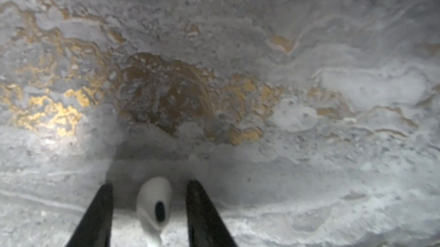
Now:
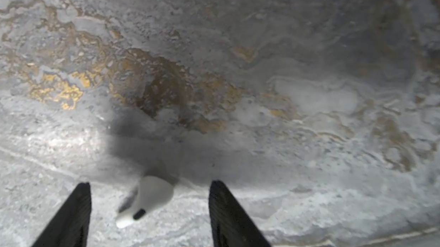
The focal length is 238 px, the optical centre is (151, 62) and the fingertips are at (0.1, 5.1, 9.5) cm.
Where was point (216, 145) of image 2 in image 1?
[250, 158]
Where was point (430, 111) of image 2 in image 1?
out of view
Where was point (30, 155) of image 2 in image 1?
[27, 192]
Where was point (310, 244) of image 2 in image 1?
out of view
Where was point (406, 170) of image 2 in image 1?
out of view
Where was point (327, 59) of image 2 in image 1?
[388, 39]
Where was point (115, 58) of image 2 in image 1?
[118, 68]
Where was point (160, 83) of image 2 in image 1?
[178, 92]
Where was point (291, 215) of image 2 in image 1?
[341, 224]
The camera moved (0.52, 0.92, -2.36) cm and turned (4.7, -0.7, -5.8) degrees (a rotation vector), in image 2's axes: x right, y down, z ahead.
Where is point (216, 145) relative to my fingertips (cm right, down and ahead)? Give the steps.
Match in image 1: (250, 158)
Lens distortion: small
With the camera's turn undone = (250, 158) rotated by (-4.7, 0.7, 5.8) degrees = (246, 192)
Disparity in y = 192 - 145 = 47 px
Pixels from centre = 192 - 62 = 130 px
Depth = (focal length · move down - pixels from centre · move ahead) / disparity = (238 · 0.92 - 130 · (-2.36)) / 47 = (218.96 - (-306.8)) / 47 = 525.76 / 47 = 11.2 cm
Right of the camera ≈ 3.0 cm
Down from the camera ≈ 3.7 cm
From the fingertips = (right, down, depth) - fingertips = (3.0, 3.7, 11.2) - (0.1, 5.1, 9.5) = (2.9, -1.4, 1.7) cm
Between the fingers? no
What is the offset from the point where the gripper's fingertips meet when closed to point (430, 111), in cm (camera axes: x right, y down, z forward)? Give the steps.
Match in image 1: out of view, so can't triangulate
Estimated depth ≈ 10.7 cm
Right of the camera = (x - centre x) · depth / focal length = (430 - 151) · 10.7 / 238 = 12.5 cm
Down from the camera = (y - centre y) · depth / focal length = (111 - 62) · 10.7 / 238 = 2.2 cm
From the fingertips = (right, down, depth) - fingertips = (12.5, 2.2, 10.7) - (0.1, 5.1, 9.5) = (12.4, -2.9, 1.2) cm
Between the fingers? no
